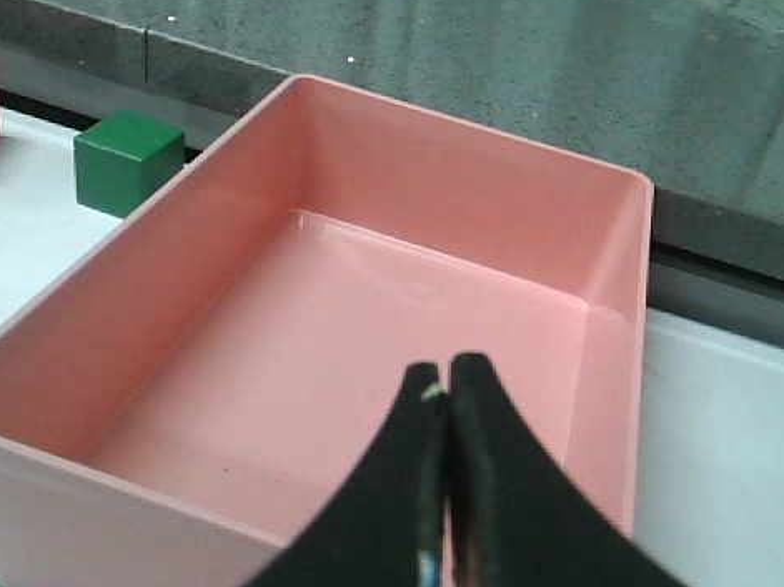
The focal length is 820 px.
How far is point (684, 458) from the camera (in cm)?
45.7
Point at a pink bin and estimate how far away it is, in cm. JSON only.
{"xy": [172, 408], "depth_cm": 40.4}
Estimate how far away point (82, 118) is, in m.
0.601
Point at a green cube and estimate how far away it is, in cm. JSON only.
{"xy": [127, 153], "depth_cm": 50.5}
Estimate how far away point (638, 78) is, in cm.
67.5
